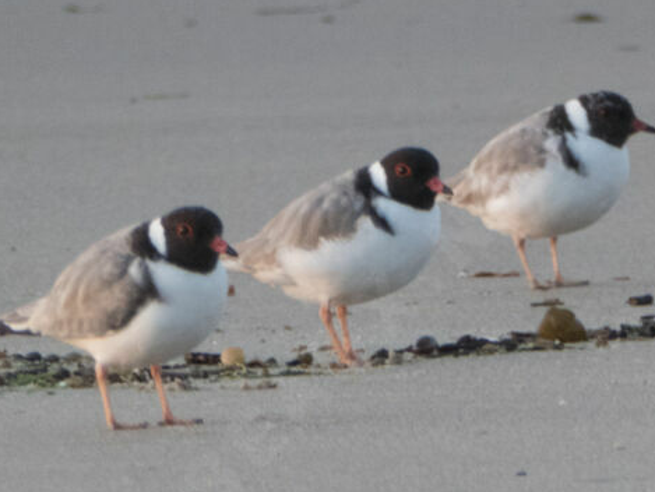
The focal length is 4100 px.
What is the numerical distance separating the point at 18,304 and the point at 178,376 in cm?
185

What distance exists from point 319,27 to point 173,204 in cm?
811

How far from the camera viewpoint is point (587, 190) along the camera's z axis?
53.7 ft

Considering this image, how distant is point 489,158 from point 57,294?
5.29m

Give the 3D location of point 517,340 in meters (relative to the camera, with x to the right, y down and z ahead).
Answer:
(0.62, 0.31, 13.38)

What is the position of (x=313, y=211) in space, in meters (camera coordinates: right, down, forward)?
(-0.05, -0.11, 13.69)

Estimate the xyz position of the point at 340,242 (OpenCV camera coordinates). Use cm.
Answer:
(4, -1, 1329)

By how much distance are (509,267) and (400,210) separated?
3.72 metres

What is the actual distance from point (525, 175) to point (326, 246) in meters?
3.18

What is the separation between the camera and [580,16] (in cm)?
2637

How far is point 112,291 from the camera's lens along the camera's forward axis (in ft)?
38.0

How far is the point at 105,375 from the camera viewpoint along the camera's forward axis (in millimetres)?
12160

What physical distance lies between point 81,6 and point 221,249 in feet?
52.7

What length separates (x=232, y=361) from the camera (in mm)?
13129

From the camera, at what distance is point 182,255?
1171 cm

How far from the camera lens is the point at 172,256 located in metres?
11.7

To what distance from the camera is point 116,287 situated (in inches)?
456

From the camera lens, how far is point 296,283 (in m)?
13.7
